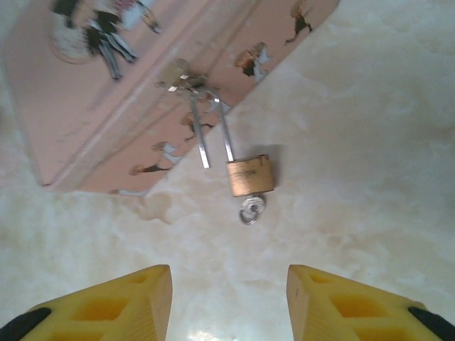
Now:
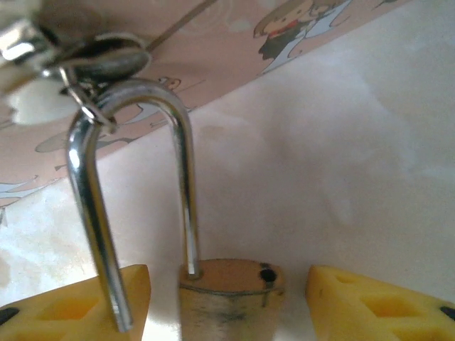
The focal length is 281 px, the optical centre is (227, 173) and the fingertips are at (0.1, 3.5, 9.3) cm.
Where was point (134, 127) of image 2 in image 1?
[210, 116]
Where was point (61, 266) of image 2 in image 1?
[191, 190]
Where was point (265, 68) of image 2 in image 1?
[256, 82]
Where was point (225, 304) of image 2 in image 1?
[245, 165]
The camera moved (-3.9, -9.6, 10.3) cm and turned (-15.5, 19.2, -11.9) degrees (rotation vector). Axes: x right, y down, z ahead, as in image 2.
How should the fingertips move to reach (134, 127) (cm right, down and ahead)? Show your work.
Same point in image 1: (210, 116)
Lens distortion: small
With the camera's turn undone = (210, 116) rotated by (15.5, -19.2, 11.9) degrees = (126, 8)
Shift in y = 8 - 127 = -119 px
Pixels from centre = 8 - 173 = -165 px
Depth = (focal length * move down - pixels from centre * move ahead) / shift = (281 * (-9.6) - (-165) * 10.3) / (-119) = (-2697.6 - (-1699.5)) / (-119) = -998.1 / (-119) = 8.4 cm
Right of the camera = (x - centre x) * depth / focal length = (134 - 227) * 8.4 / 281 = -2.8 cm
Down from the camera = (y - centre y) * depth / focal length = (127 - 173) * 8.4 / 281 = -1.4 cm
Offset = (right, down, depth) - fingertips = (-2.8, -1.4, 8.4) - (0.1, 3.5, 9.3) = (-2.9, -4.9, -0.9) cm
Between the fingers? no
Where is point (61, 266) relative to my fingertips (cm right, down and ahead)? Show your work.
Same point in image 1: (191, 190)
Lens distortion: small
With the camera's turn undone = (191, 190) rotated by (15.5, -19.2, 11.9) degrees = (90, 91)
Shift in y = 91 - 266 = -175 px
Pixels from centre = 91 - 173 = -82 px
Depth = (focal length * move down - pixels from centre * move ahead) / shift = (281 * (-9.6) - (-82) * 10.3) / (-175) = (-2697.6 - (-844.6)) / (-175) = -1853 / (-175) = 10.6 cm
Right of the camera = (x - centre x) * depth / focal length = (61 - 227) * 10.6 / 281 = -6.3 cm
Down from the camera = (y - centre y) * depth / focal length = (266 - 173) * 10.6 / 281 = 3.5 cm
Offset = (right, down, depth) - fingertips = (-6.3, 3.5, 10.6) - (0.1, 3.5, 9.3) = (-6.4, 0.0, 1.3) cm
Between the fingers? no
